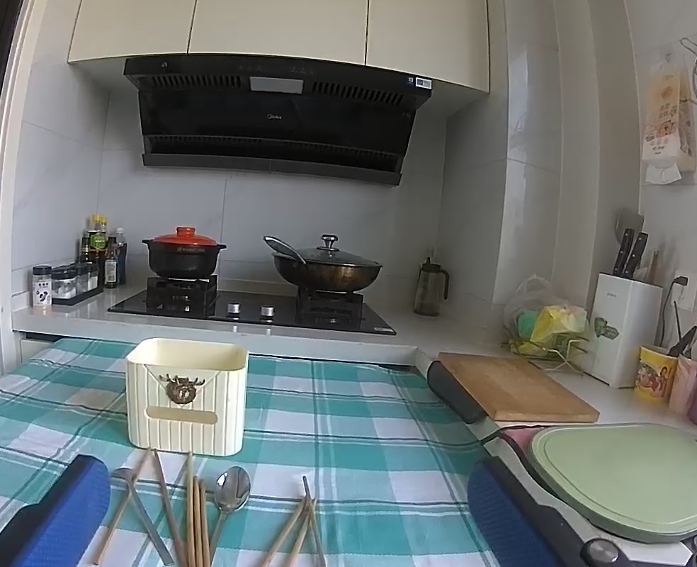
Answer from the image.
Prompt: Is the green board seen at (642, 477) more in the foreground than the red-lidded pot seen at (183, 254)?
Response: yes

Prompt: How far back is the wok seen at (327, 268) relative to the wooden board seen at (515, 388), as seen by the camera, in mm?
Response: 436 millimeters

Prompt: Please tell me the depth of the grey metal utensil seen at (146, 519) as seen from the camera. Measure in mm.
Response: 364 millimeters

Prompt: The metal spoon seen at (231, 491): less than 880 millimeters from camera?
Response: yes

Prompt: the teal checked tablecloth seen at (366, 456) or the cream utensil box seen at (187, 393) nearer to camera
Response: the cream utensil box

Prompt: Can you tell how far point (532, 54) is from the camera, in mm?
Response: 1072 millimeters

Prompt: What is the depth value of the knife block seen at (626, 328), in mm?
Response: 843 millimeters

Prompt: Depth estimate for point (482, 178), please. Measure in mm.
Response: 1247 millimeters

